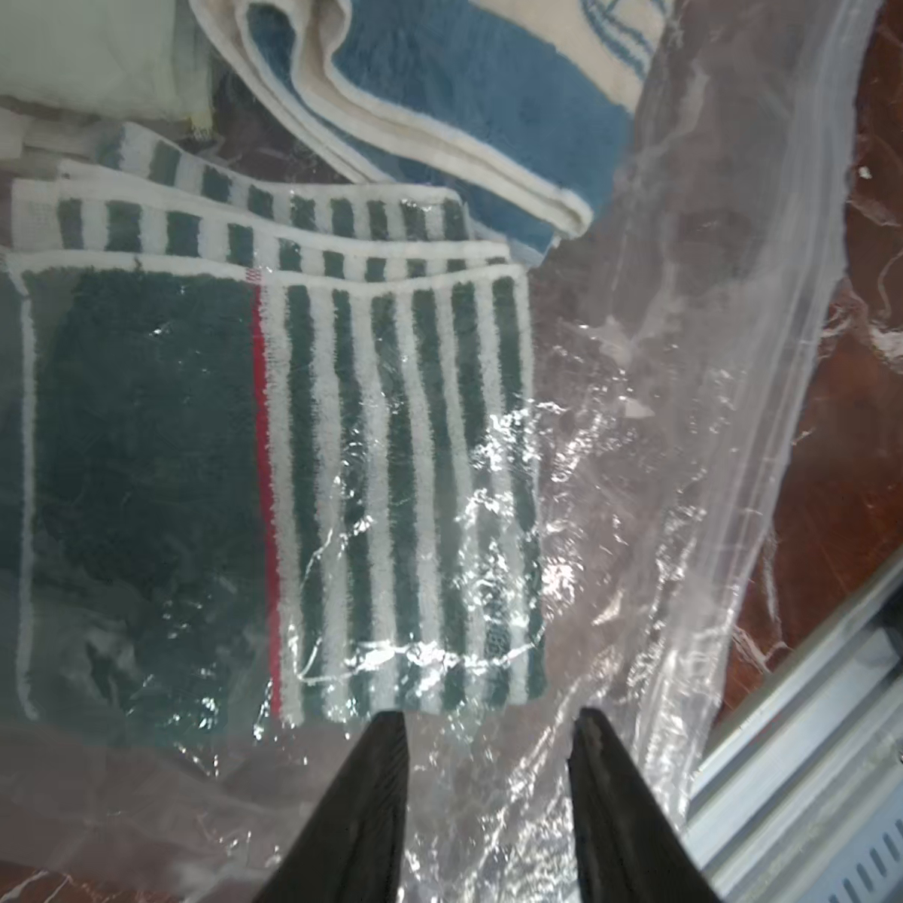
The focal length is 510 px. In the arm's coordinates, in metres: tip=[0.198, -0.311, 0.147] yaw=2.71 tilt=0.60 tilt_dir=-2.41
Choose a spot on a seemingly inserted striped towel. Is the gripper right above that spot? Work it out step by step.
Seemingly inserted striped towel: at (394, 485)
Going straight down, the gripper lands at: (429, 625)
Error right in the picture ≈ -0.012 m
Error up in the picture ≈ 0.044 m
Picture right, in the arm's axes = (cos(yaw), sin(yaw)) = (cos(2.71), sin(2.71)) = (-0.908, 0.418)
Picture up, in the arm's axes = (-sin(yaw), cos(yaw)) = (-0.418, -0.908)
Move = error right · picture right + error up · picture up = -0.012 · (-0.908, 0.418) + 0.044 · (-0.418, -0.908) = (-0.007, -0.045) m
Goal = tip + move = (0.198, -0.311) + (-0.007, -0.045) = (0.191, -0.356) m
Distance to move = √((-0.007)² + (-0.045)²) = 0.046 m
Lined up (within 0.02 m)? 0.046 ≥ 0.02, so no
